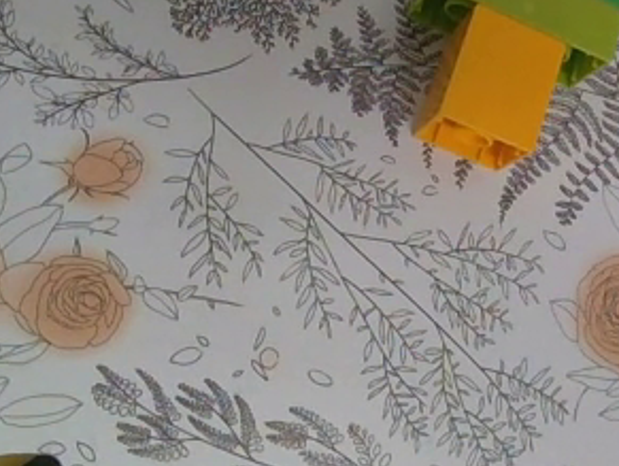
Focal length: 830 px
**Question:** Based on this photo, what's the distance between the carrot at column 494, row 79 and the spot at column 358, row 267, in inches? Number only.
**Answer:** 2.8

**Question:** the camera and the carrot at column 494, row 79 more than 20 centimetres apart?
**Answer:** Yes

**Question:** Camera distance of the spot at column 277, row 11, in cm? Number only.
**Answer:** 27.0

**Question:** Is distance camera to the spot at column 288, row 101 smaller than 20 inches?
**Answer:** Yes

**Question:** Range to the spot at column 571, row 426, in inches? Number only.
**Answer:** 10.5

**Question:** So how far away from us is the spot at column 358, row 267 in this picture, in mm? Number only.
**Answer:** 263

